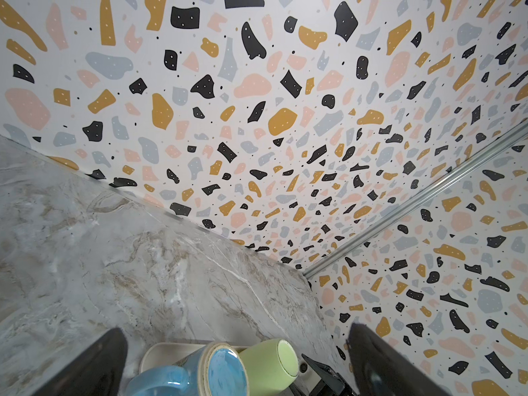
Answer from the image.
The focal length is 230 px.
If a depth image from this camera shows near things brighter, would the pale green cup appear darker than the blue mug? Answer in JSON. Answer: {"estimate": "yes"}
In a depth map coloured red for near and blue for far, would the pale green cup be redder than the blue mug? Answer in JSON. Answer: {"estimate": "no"}
